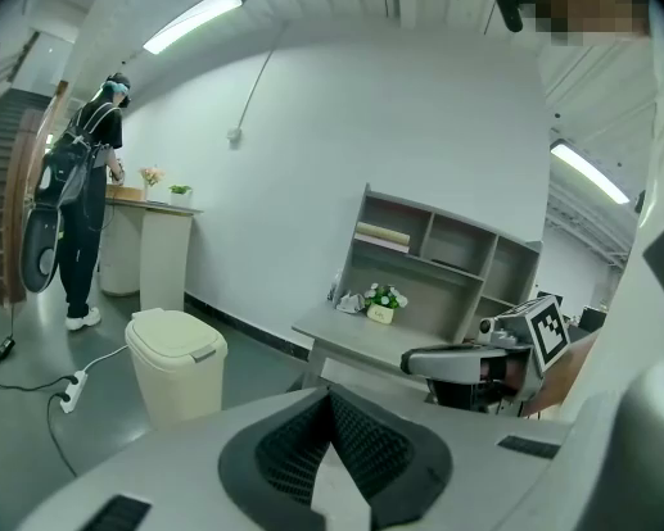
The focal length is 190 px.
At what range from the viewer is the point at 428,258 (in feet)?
3.165

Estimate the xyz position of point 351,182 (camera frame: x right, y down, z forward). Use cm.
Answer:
(10.7, -46.9, 105.7)

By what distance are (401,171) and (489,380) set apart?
1076 millimetres

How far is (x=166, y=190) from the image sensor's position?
1.384 m

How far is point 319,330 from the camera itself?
663mm

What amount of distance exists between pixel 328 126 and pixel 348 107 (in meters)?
0.183

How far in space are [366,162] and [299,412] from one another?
1181 millimetres

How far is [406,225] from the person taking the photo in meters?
0.972

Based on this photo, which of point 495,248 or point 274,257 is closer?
point 495,248

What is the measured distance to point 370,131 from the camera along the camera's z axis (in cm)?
101.8

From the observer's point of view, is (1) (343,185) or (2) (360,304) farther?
(1) (343,185)

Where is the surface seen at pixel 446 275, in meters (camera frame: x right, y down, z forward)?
(0.601, 0.041, 0.931)

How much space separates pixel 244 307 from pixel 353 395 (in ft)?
4.494

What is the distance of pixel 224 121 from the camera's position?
1.298 meters

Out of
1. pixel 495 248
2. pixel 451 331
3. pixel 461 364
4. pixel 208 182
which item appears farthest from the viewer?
pixel 208 182

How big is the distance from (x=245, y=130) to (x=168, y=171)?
990 mm

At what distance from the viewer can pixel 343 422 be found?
7.4 centimetres

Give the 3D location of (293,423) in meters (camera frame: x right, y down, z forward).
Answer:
(-0.015, 0.061, 0.060)

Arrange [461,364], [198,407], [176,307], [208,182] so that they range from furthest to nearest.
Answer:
[208,182] > [176,307] > [198,407] > [461,364]

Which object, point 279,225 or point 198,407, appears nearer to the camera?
point 198,407

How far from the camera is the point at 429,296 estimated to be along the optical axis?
3.137 ft

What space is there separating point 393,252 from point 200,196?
1.508 meters

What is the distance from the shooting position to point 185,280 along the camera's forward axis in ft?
4.743
